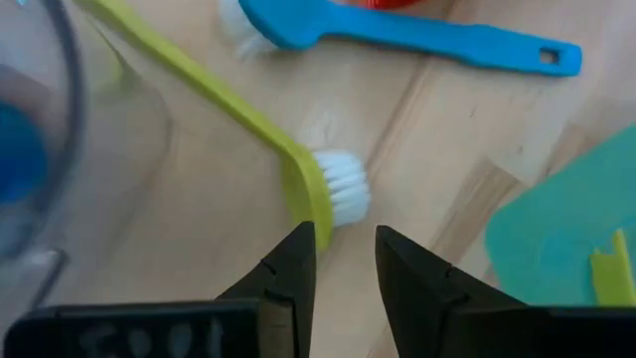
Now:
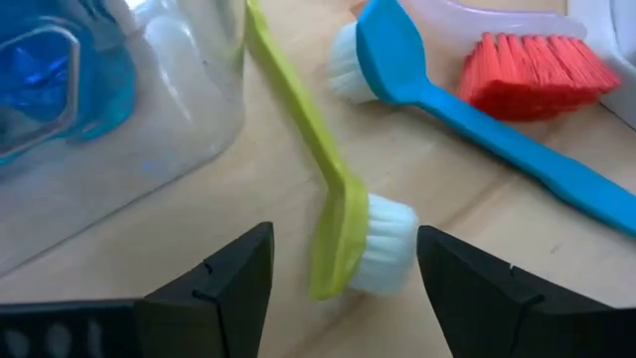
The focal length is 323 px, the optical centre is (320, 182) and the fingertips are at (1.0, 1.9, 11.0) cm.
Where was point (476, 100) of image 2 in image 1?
[379, 2]
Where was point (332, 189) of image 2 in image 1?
[282, 157]
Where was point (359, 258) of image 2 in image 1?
[332, 212]
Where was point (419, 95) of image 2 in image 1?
[324, 27]
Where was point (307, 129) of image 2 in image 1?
[235, 114]
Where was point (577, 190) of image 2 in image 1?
[486, 56]
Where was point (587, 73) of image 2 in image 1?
out of view
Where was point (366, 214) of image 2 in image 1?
[323, 179]
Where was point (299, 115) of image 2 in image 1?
[219, 101]
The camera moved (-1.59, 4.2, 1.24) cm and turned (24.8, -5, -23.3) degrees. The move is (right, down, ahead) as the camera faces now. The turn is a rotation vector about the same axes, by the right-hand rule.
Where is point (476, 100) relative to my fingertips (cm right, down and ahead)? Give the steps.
Match in image 1: (379, 2)
Lens distortion: small
With the camera's turn undone = (379, 2) rotated by (-24.8, 5, 23.3) degrees = (435, 191)
Shift in y = 191 - 100 = 91 px
Pixels from centre = 191 - 182 = 9 px
Depth = (focal length * move down - pixels from centre * move ahead) / shift = (323 * 4.2 - 9 * 1.24) / 91 = (1356.6 - 11.16) / 91 = 1345.44 / 91 = 14.8 cm
Right of the camera = (x - centre x) * depth / focal length = (476 - 320) * 14.8 / 323 = 7.1 cm
Down from the camera = (y - centre y) * depth / focal length = (100 - 182) * 14.8 / 323 = -3.8 cm
From the fingertips = (right, down, depth) - fingertips = (7.1, -3.8, 14.8) - (1.0, 1.9, 11.0) = (6.1, -5.7, 3.8) cm
If I closed now, would that point be between the fingertips? no
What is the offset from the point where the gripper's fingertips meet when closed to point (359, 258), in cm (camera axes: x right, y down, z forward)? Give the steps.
Match in image 1: (332, 212)
Lens distortion: small
With the camera's turn undone = (332, 212) rotated by (-24.8, 5, 23.3) degrees = (318, 375)
Shift in y = 375 - 258 = 117 px
Pixels from centre = 375 - 182 = 193 px
Depth = (focal length * move down - pixels from centre * move ahead) / shift = (323 * 4.2 - 193 * 1.24) / 117 = (1356.6 - 239.32) / 117 = 1117.28 / 117 = 9.5 cm
Right of the camera = (x - centre x) * depth / focal length = (359 - 320) * 9.5 / 323 = 1.1 cm
Down from the camera = (y - centre y) * depth / focal length = (258 - 182) * 9.5 / 323 = 2.2 cm
From the fingertips = (right, down, depth) - fingertips = (1.1, 2.2, 9.5) - (1.0, 1.9, 11.0) = (0.1, 0.3, -1.5) cm
If I closed now, would that point be between the fingertips? yes
